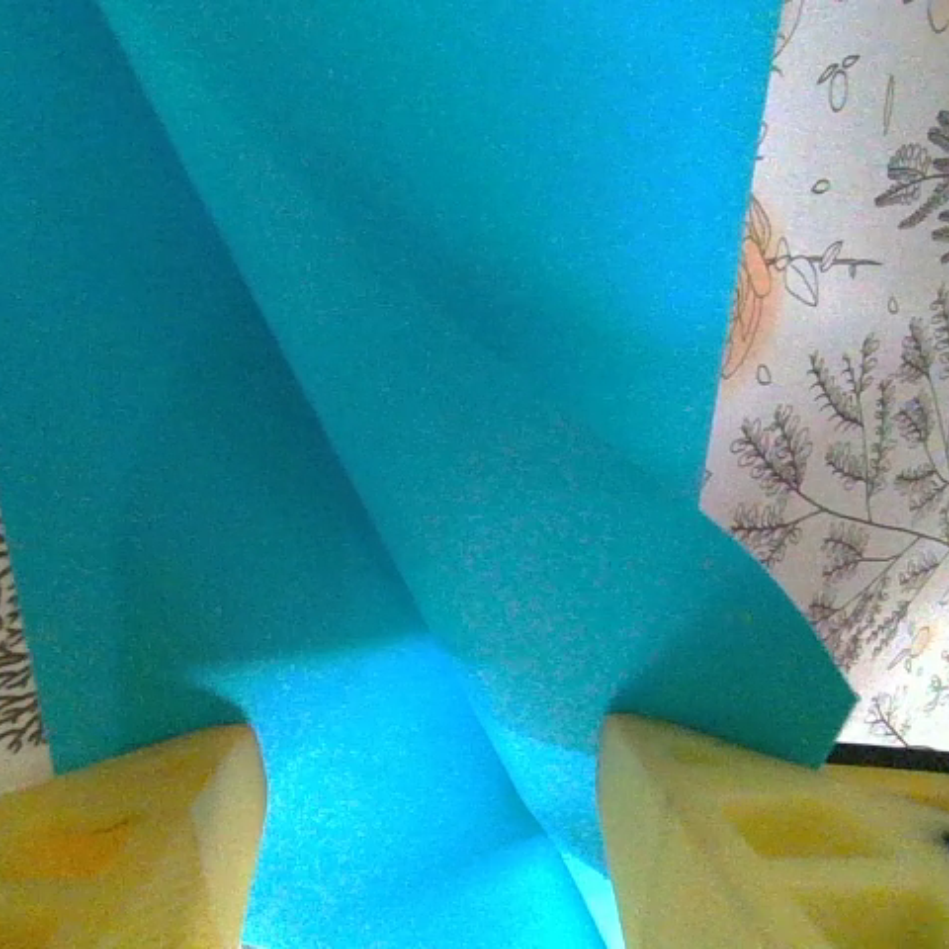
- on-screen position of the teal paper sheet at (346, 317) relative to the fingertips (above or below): Above
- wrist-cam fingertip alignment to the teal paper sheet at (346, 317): Left 1cm, up 5cm
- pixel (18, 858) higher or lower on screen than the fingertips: Lower
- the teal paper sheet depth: 8cm
